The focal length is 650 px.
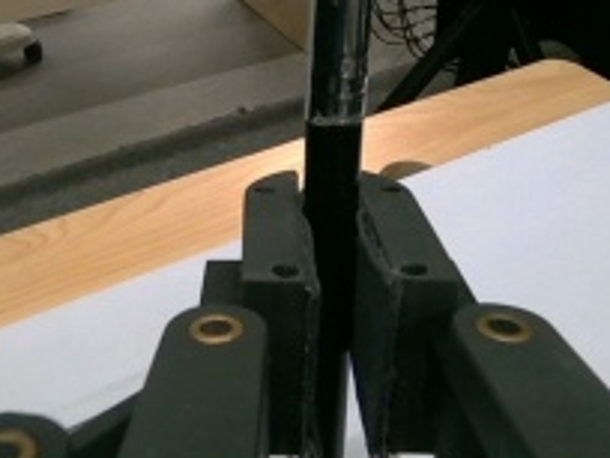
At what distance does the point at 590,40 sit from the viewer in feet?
4.428

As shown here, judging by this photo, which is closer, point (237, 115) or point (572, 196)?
point (572, 196)

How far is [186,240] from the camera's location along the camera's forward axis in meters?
0.420

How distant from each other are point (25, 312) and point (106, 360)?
7.8 centimetres

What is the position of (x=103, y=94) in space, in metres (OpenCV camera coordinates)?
(-0.532, -0.354, 1.655)

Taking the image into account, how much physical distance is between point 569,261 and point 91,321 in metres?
0.277

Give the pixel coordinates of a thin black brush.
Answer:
[336, 175]

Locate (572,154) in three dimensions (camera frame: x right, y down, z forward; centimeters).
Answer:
(19.1, -5.5, 48.0)

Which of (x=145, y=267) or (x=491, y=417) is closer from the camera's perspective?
(x=491, y=417)

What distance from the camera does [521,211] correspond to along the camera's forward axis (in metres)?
0.429

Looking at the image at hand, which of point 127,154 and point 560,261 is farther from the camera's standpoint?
point 127,154

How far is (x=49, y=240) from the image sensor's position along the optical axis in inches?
16.29

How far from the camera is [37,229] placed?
1.384 feet

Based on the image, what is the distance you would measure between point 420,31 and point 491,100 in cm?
150.8

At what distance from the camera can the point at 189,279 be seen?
0.368m

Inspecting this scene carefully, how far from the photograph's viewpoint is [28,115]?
157.1 centimetres

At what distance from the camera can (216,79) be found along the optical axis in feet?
5.678

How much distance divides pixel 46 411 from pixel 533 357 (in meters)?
0.288
